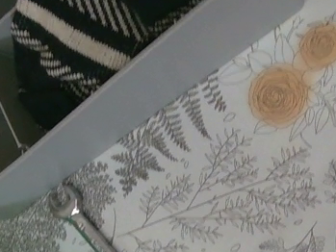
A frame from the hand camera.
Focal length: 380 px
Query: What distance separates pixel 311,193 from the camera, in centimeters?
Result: 22.7
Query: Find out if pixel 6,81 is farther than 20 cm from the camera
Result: yes
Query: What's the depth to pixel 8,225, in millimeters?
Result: 351
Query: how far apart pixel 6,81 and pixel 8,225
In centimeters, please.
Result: 15.3
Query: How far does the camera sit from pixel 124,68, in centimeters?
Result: 20.5
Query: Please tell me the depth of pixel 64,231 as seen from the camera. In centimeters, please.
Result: 32.1
